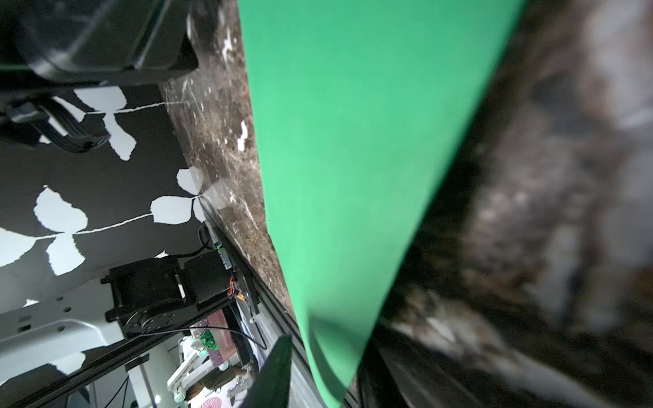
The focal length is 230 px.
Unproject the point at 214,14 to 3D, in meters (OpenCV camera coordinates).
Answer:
(-0.049, -0.082, 0.103)

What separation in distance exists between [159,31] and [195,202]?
56.9 cm

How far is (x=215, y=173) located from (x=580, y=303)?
28.7cm

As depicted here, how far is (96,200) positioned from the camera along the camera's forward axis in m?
0.476

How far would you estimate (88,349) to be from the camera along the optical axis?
9.46 inches

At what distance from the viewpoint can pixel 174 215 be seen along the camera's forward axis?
1.839ft

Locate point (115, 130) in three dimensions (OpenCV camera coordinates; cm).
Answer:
(-42.8, -15.4, 47.3)

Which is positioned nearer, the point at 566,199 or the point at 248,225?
the point at 566,199

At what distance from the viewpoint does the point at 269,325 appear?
0.279 meters

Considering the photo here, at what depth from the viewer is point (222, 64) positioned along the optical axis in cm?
11.4

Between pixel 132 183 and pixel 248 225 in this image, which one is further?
pixel 132 183

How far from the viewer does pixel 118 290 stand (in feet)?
0.898

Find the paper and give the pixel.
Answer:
(353, 141)

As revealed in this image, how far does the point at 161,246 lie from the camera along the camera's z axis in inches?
21.95

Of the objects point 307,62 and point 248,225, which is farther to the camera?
point 248,225

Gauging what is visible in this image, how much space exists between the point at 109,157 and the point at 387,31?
2.080ft

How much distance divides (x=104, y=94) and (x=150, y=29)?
0.552 metres

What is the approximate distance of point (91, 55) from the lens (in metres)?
0.070
